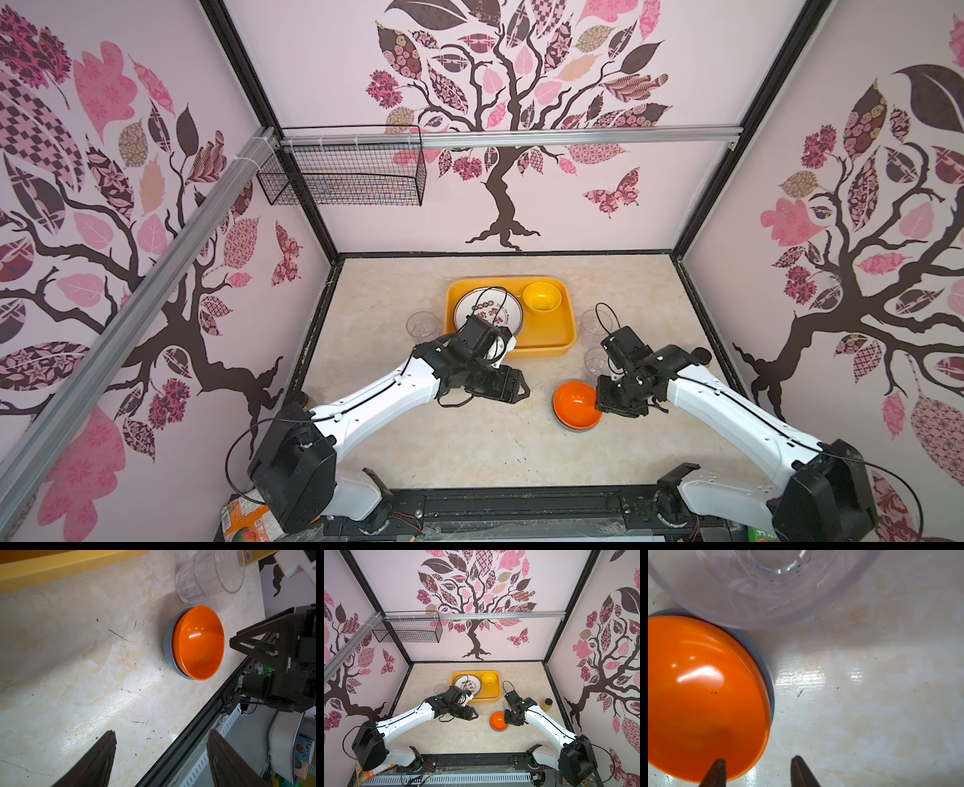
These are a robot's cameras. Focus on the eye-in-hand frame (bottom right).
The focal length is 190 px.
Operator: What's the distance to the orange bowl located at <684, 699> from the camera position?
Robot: approximately 13.7 centimeters
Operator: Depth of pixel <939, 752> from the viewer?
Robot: approximately 19.6 centimeters
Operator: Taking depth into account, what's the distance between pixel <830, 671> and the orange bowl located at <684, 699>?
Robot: approximately 12.4 centimeters
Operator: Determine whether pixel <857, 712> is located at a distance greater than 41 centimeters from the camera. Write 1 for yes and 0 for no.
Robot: 0
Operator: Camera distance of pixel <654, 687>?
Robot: approximately 12.1 centimeters
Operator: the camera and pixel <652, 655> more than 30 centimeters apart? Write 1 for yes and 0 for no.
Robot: 0
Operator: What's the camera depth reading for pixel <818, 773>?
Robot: approximately 20.4 centimeters
